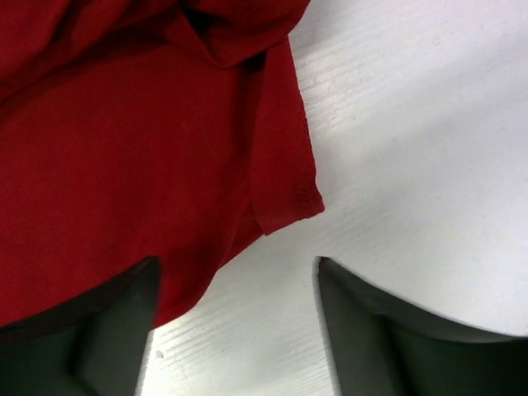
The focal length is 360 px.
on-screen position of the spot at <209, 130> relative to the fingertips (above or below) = above
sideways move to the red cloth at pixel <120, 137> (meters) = left by 0.05
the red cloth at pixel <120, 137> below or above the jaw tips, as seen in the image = above
